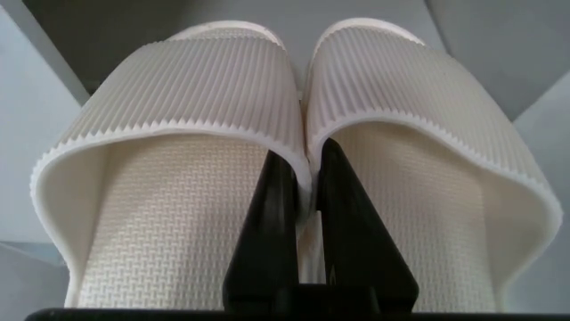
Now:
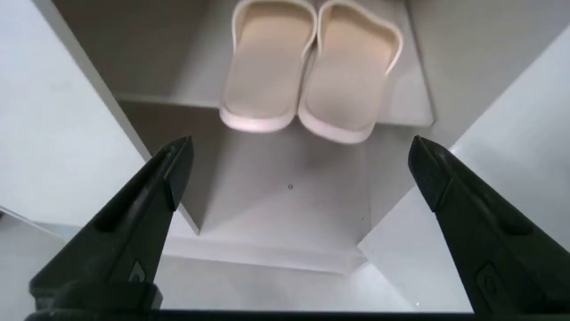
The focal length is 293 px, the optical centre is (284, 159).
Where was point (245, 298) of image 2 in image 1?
out of view
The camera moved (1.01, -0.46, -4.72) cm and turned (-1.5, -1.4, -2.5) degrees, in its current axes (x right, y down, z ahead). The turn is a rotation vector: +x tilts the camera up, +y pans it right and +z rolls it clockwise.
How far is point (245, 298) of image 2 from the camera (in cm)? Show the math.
In image 1: out of view, so can't triangulate
Depth ≈ 50.6 cm
